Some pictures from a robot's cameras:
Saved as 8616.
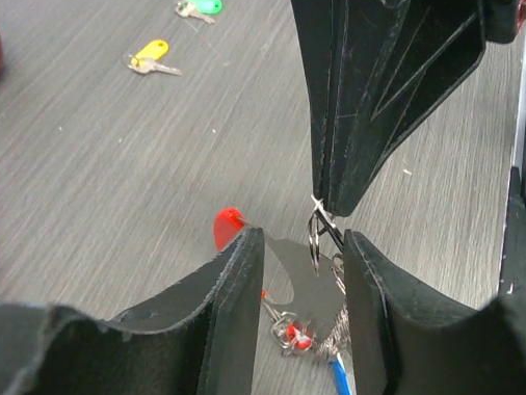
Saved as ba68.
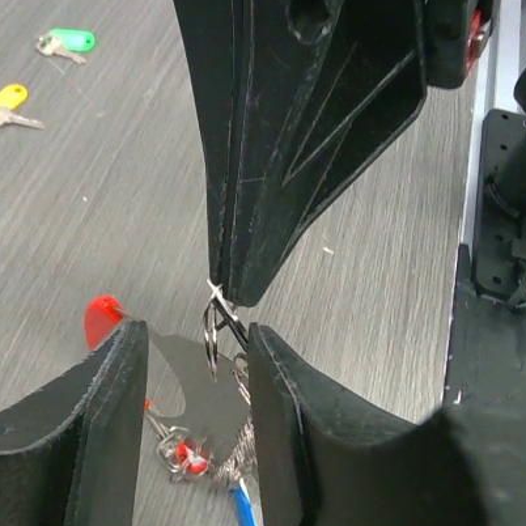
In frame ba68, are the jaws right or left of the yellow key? right
